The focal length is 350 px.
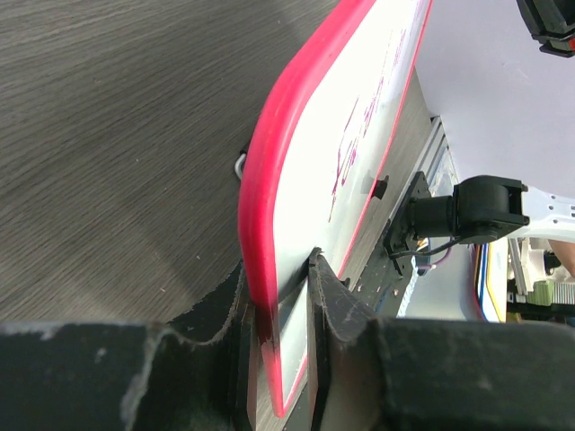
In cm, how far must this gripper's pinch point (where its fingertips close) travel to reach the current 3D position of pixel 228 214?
13.7

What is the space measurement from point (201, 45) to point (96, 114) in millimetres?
108

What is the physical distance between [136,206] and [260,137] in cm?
17.2

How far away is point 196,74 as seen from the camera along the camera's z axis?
26.5cm

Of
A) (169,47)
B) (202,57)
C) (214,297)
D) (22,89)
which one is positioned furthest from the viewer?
(202,57)

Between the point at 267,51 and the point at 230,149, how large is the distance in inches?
4.51

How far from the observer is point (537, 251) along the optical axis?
1.412 metres

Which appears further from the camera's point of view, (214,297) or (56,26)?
(56,26)

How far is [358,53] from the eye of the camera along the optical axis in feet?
0.389

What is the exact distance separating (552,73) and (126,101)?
702 millimetres

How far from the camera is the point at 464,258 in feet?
2.645

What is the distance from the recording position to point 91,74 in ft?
0.672

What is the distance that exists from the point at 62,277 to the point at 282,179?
0.530 feet

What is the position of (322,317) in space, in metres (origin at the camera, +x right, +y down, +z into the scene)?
(0.008, 0.024, 0.085)

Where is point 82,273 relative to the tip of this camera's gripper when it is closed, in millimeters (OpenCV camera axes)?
(-110, 13, 43)

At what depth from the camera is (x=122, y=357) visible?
1.29 inches

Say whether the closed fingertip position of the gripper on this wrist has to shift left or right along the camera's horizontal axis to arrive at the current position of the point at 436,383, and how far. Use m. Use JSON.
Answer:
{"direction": "right", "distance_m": 0.017}

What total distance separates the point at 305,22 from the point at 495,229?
1.136 feet

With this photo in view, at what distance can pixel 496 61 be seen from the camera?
62.8 centimetres

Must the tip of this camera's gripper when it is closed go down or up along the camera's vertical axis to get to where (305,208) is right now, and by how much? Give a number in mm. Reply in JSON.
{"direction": "up", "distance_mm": 21}

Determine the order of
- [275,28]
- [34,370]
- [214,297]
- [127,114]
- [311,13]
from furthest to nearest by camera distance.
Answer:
[311,13], [275,28], [127,114], [214,297], [34,370]

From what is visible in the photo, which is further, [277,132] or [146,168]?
[146,168]

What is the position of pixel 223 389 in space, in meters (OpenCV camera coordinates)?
(-0.012, 0.033, 0.067)

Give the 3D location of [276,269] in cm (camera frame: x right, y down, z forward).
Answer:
(-0.4, 1.5, 10.4)

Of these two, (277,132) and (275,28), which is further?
(275,28)

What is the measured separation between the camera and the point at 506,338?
3.3 centimetres

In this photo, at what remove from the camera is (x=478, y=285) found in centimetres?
81.7
